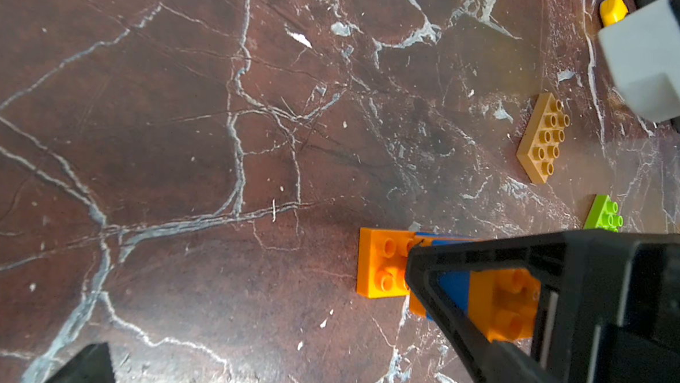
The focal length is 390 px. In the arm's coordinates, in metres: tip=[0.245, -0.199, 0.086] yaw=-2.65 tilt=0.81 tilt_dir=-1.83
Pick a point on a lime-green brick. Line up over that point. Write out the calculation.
Lime-green brick: at (604, 213)
Going straight down, the gripper lands at: (189, 289)
Offset right in the picture ≈ 0.379 m
Offset up in the picture ≈ 0.009 m
Picture right, in the arm's axes = (cos(yaw), sin(yaw)) = (cos(-2.65), sin(-2.65)) = (-0.882, -0.472)
Picture up, in the arm's axes = (-sin(yaw), cos(yaw)) = (0.472, -0.882)
Move = offset right × picture right + offset up × picture up = 0.379 × (-0.882, -0.472) + 0.009 × (0.472, -0.882) = (-0.330, -0.187) m
Target = tip + move = (0.245, -0.199) + (-0.330, -0.187) = (-0.085, -0.386) m
Distance to move = √((-0.330)² + (-0.187)²) = 0.379 m
Already lined up (within 0.02 m)? 0.379 ≥ 0.02, so no
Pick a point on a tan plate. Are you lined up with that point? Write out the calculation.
Tan plate: at (544, 139)
Going straight down, the gripper lands at: (189, 289)
Offset right in the picture ≈ 0.266 m
Offset up in the picture ≈ 0.067 m
Picture right, in the arm's axes = (cos(yaw), sin(yaw)) = (cos(-2.65), sin(-2.65)) = (-0.882, -0.472)
Picture up, in the arm's axes = (-sin(yaw), cos(yaw)) = (0.472, -0.882)
Move = offset right × picture right + offset up × picture up = 0.266 × (-0.882, -0.472) + 0.067 × (0.472, -0.882) = (-0.203, -0.185) m
Target = tip + move = (0.245, -0.199) + (-0.203, -0.185) = (0.042, -0.384) m
Distance to move = √((-0.203)² + (-0.185)²) = 0.275 m
Lined up (within 0.02 m)? 0.275 ≥ 0.02, so no
